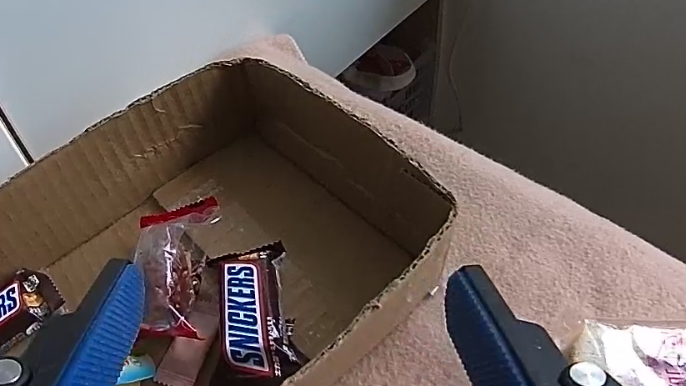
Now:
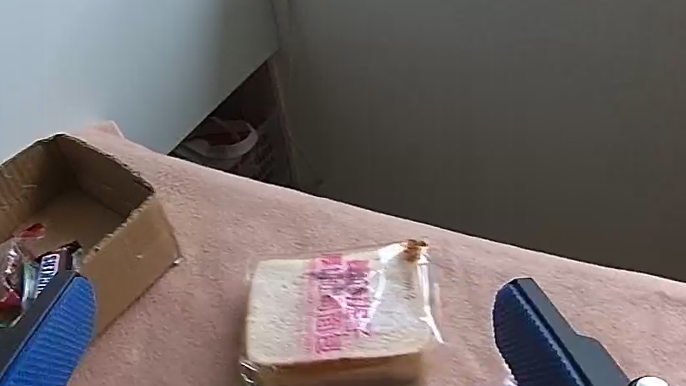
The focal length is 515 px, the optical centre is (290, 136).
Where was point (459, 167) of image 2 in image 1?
[625, 157]
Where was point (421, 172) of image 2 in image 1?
[582, 150]
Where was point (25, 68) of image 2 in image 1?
out of view
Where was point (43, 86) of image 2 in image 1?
out of view
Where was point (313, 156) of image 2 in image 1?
[463, 102]
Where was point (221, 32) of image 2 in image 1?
out of view
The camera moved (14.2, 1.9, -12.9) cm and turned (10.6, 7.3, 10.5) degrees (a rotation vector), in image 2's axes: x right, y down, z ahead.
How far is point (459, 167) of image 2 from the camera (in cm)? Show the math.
Match in image 1: (625, 157)
Lens distortion: too large to triangulate
Depth ≈ 83.8 cm
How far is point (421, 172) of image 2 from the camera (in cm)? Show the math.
Match in image 1: (582, 150)
Lens distortion: too large to triangulate
Depth ≈ 88.9 cm
